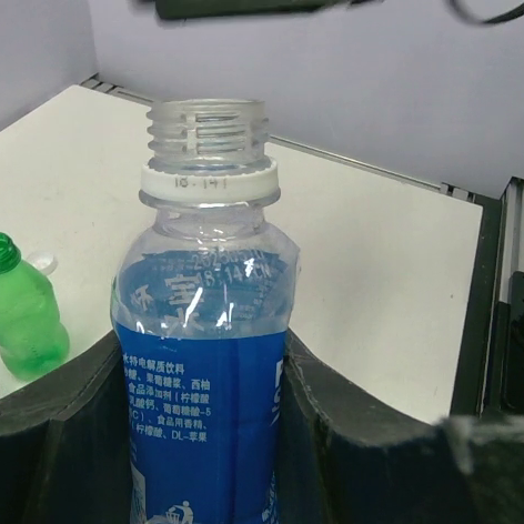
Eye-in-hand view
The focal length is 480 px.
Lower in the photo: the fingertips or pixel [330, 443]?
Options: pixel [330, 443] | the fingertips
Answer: pixel [330, 443]
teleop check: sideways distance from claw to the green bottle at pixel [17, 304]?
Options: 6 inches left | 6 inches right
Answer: 6 inches left
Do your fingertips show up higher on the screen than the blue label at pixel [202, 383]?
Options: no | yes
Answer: yes
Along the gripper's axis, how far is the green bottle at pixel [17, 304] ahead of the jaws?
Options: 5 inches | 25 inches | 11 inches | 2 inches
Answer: 5 inches
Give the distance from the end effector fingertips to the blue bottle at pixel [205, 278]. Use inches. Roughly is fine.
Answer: 2 inches
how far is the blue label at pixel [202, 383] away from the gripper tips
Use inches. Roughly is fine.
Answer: 2 inches
